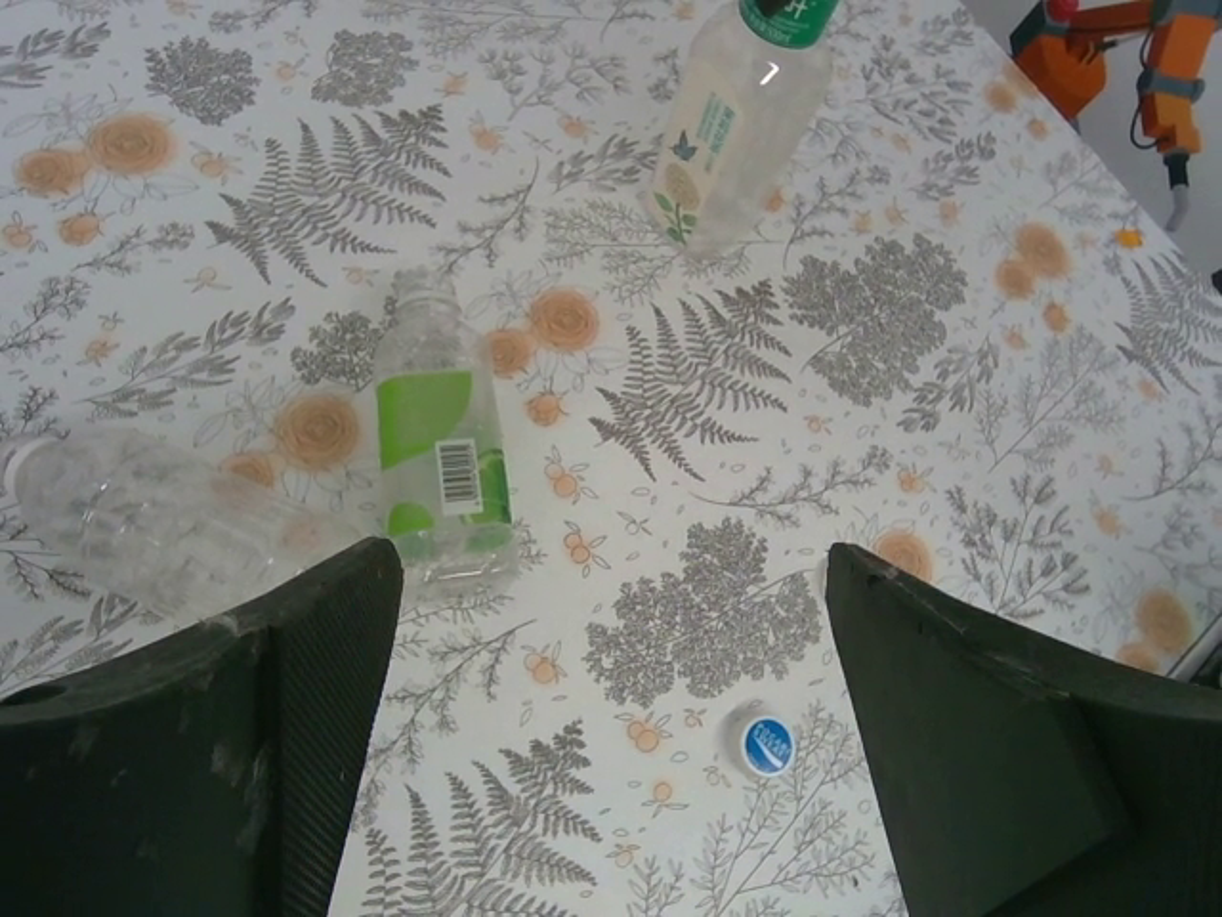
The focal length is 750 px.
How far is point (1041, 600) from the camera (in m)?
0.44
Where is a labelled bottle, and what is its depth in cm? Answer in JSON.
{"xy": [436, 447], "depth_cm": 32.5}
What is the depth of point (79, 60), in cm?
41.2
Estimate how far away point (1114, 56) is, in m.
0.61
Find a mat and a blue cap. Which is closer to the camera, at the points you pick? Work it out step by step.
Mat: pixel (917, 383), depth ≈ 47.2 cm
Blue cap: pixel (764, 742), depth ≈ 36.0 cm
Compare the depths: 36.0 < 47.2
Answer: blue cap
